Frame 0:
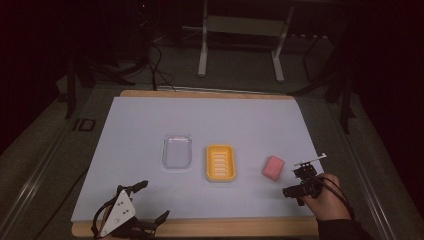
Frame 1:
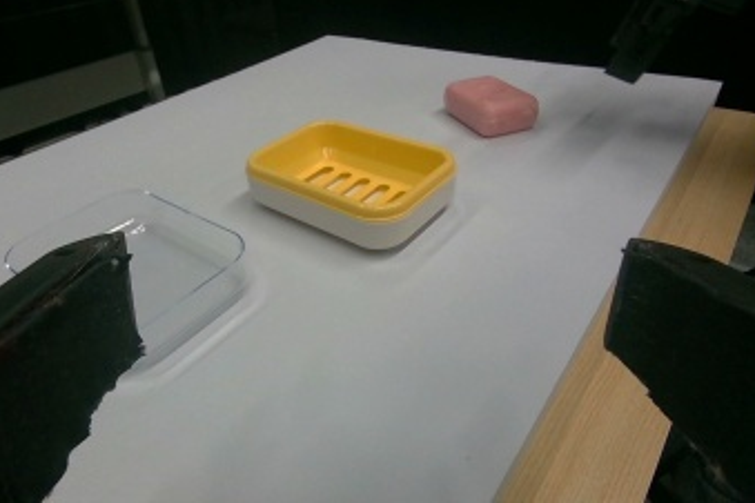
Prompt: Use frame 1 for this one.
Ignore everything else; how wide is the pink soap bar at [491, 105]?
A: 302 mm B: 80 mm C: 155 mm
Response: B

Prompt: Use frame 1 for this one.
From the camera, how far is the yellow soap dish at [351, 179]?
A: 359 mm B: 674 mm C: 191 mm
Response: A

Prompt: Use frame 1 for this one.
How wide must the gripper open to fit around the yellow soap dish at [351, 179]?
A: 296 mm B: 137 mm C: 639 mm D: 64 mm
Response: B

